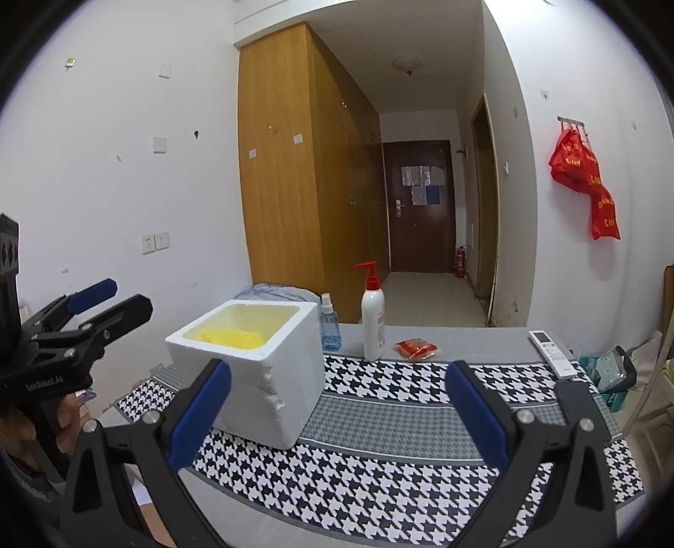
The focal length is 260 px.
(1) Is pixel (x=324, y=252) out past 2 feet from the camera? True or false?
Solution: True
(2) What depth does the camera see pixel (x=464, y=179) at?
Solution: 10.7 feet
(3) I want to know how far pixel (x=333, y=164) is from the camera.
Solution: 5.7 feet
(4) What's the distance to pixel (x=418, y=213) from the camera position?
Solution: 12.0 feet
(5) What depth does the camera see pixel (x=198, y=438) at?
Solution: 0.2 feet
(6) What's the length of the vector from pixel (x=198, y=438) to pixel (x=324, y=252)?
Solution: 5.2 feet
